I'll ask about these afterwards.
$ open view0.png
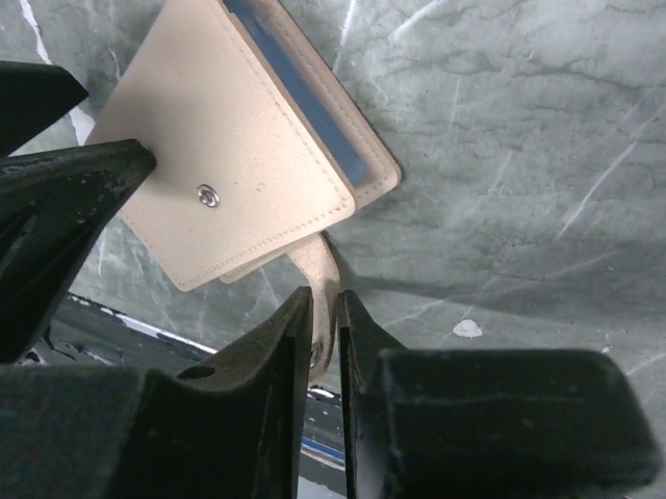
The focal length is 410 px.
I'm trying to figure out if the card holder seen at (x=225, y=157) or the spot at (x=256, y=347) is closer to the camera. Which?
spot at (x=256, y=347)
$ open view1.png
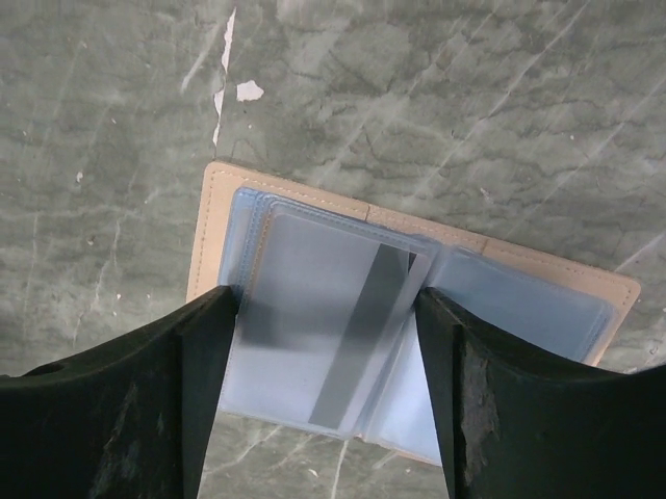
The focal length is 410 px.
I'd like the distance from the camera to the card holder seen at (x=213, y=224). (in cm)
15.2
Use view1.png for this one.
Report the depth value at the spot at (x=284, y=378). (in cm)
17.6
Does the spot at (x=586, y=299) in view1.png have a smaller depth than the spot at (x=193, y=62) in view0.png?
no
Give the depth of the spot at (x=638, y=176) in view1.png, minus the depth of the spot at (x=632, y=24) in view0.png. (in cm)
4.8
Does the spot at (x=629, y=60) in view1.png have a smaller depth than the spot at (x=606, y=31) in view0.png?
no
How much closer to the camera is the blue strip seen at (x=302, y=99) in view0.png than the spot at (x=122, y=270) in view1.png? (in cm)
5.5
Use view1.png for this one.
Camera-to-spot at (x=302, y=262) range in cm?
15.4
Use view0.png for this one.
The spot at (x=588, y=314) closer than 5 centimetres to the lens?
no
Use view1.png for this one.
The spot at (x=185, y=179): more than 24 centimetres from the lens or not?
no
